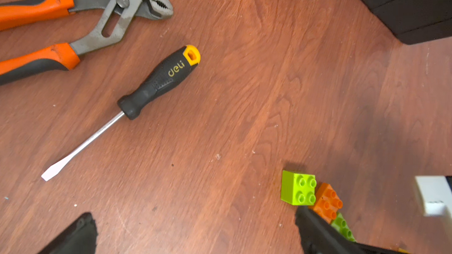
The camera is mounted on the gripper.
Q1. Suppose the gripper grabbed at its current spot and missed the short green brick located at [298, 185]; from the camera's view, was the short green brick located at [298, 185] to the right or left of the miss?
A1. Right.

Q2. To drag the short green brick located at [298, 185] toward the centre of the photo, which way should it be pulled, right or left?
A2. Left.

